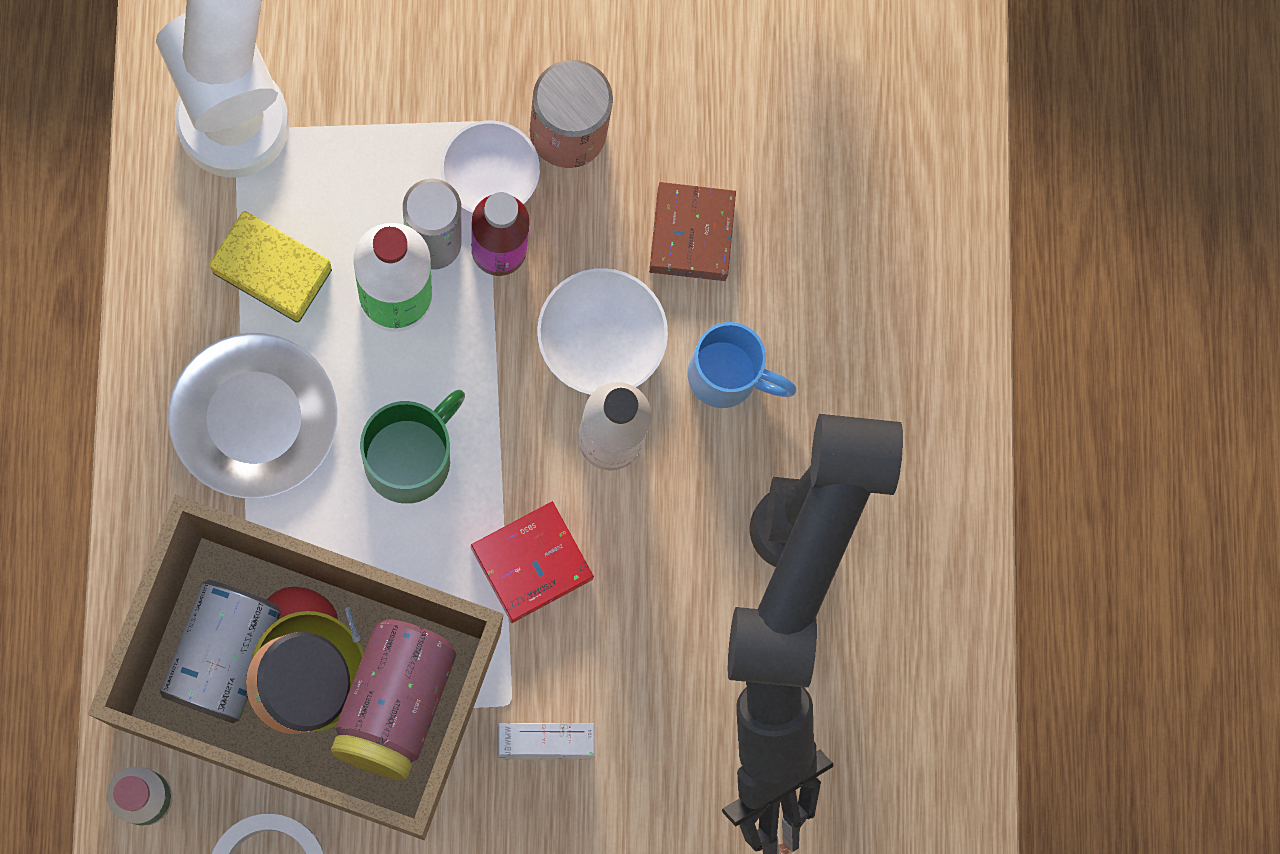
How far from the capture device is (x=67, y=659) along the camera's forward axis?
296.5 centimetres

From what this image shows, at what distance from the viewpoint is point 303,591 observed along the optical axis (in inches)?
90.84

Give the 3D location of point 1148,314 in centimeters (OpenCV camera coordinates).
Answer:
(61.9, -13.7, 313.0)

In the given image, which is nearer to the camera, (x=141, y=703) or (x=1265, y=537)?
(x=141, y=703)

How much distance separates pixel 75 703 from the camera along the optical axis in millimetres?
2957

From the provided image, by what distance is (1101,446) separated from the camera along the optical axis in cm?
309.6

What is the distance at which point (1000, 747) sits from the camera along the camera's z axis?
2388 millimetres

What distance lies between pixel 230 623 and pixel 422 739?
20.0cm

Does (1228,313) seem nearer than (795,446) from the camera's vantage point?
No

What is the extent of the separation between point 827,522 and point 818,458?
0.05 m

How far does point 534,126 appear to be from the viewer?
94.51 inches

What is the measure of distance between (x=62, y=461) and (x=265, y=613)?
33.34 inches

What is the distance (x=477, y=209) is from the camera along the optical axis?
233.3 centimetres

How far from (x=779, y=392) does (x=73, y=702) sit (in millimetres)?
1019

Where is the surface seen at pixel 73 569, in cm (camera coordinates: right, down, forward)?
(-65.8, 16.5, 298.4)

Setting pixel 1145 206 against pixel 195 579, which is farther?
pixel 1145 206

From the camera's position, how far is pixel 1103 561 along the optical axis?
3.07 meters

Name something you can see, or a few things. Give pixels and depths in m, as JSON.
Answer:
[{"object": "can", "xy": [570, 113], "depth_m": 2.357}, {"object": "bottle", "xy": [139, 796], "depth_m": 2.225}]
